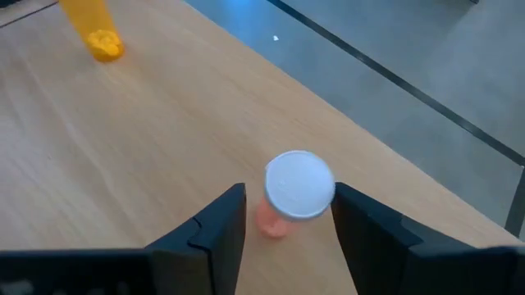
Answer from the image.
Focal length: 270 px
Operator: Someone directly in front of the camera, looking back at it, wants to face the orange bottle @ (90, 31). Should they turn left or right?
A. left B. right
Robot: B
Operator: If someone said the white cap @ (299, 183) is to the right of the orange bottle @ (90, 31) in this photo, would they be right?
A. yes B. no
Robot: A
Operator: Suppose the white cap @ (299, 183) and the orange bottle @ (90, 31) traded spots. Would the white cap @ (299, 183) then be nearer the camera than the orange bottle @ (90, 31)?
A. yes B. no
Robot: B
